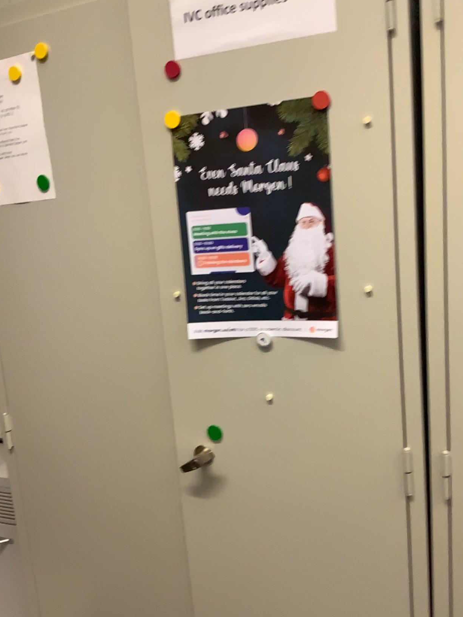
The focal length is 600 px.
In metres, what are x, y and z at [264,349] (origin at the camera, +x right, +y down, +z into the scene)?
(0.06, 0.08, 1.15)

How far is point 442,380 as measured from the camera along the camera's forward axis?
1040 mm

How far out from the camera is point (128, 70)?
3.74 ft

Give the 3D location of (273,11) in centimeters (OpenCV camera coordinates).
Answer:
(7, -51, 102)

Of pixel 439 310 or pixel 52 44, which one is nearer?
pixel 439 310

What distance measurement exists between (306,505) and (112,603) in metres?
0.59

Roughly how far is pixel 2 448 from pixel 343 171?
3.99ft

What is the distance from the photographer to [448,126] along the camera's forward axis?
37.6 inches

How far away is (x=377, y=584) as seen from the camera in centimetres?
116

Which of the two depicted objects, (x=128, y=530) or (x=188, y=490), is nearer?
(x=188, y=490)

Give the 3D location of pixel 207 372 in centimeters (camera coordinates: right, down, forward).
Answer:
(-5, 13, 120)

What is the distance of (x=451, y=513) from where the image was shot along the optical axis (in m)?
1.08

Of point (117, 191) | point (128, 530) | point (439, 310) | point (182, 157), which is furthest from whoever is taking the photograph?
point (128, 530)

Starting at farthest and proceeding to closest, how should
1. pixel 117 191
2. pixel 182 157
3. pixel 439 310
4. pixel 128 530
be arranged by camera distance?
pixel 128 530 → pixel 117 191 → pixel 182 157 → pixel 439 310

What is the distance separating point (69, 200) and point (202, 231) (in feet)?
1.06

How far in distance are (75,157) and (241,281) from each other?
0.44 metres

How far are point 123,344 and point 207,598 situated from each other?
58 cm

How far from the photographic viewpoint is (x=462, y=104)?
3.09 ft

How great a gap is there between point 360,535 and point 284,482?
17 centimetres

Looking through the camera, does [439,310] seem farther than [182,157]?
No

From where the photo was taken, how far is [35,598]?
1.57 meters

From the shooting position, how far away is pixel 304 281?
1.09m

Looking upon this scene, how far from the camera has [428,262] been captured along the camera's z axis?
1009mm
